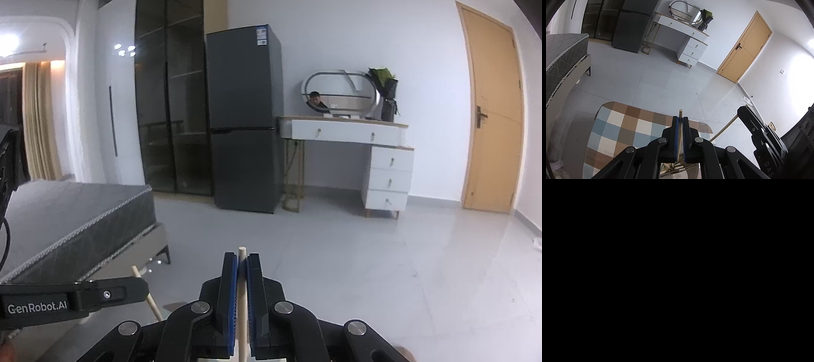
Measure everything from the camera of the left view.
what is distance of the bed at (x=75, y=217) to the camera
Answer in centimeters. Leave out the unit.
80.4
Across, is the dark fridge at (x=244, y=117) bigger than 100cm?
no
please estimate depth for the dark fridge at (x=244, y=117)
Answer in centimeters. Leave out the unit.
157.9
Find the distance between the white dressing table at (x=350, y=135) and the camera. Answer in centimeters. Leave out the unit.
141.9
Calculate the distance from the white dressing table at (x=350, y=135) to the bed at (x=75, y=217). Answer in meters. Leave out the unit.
1.628
